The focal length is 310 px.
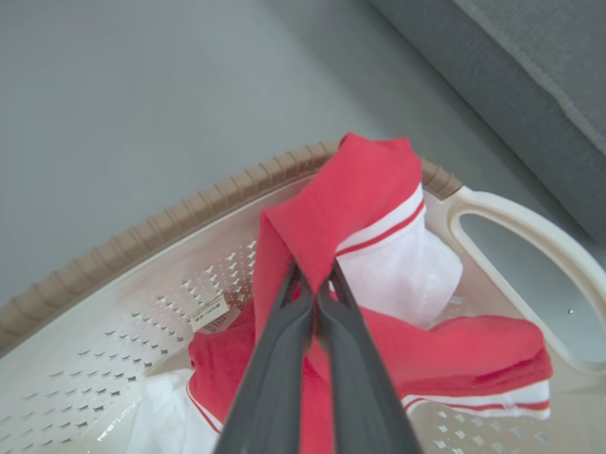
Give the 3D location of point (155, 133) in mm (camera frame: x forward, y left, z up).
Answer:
(323, 151, 96)

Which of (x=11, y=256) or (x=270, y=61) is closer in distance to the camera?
(x=11, y=256)

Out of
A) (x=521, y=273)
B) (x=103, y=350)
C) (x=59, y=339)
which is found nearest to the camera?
(x=59, y=339)

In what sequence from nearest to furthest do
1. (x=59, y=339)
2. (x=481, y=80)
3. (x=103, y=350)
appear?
(x=59, y=339)
(x=103, y=350)
(x=481, y=80)

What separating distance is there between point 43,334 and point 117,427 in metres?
0.149

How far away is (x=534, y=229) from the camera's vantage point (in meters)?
0.120

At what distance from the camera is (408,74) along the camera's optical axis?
42.1 cm

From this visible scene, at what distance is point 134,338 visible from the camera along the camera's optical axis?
18.2cm

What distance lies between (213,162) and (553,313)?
434 millimetres

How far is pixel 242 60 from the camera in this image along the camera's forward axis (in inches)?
14.87

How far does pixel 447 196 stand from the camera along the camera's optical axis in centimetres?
14.2

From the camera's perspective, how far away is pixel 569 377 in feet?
0.453

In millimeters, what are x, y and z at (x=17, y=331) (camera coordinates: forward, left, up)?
(113, 106, -39)

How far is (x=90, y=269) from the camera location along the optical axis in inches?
4.64

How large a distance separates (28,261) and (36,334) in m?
0.187

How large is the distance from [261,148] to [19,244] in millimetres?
234

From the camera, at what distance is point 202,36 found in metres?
0.378

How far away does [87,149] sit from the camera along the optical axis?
0.994 ft

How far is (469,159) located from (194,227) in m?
0.376

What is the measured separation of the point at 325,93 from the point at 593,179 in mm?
298

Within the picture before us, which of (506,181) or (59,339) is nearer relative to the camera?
(59,339)

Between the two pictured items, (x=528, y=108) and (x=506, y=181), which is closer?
(x=528, y=108)

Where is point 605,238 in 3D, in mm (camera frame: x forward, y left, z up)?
(290, -315, -11)
